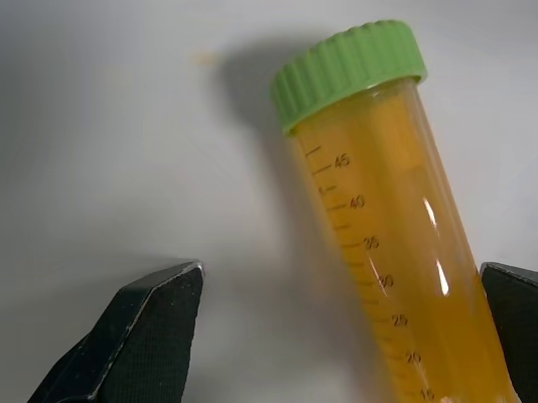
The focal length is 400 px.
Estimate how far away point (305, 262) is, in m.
0.10
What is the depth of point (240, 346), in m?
0.10
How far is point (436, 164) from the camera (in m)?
0.09
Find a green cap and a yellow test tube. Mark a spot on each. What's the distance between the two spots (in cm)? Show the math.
Green cap: at (372, 54), depth ≈ 8.1 cm
Yellow test tube: at (348, 101), depth ≈ 8.3 cm
Difference across the image ≈ 1.0 cm
Depth difference = 8.3 - 8.1 = 0.2 cm
Straight-line distance = sqrt(difference across the image^2 + depth difference^2) = sqrt(1.0^2 + 0.2^2) = 1.0 cm
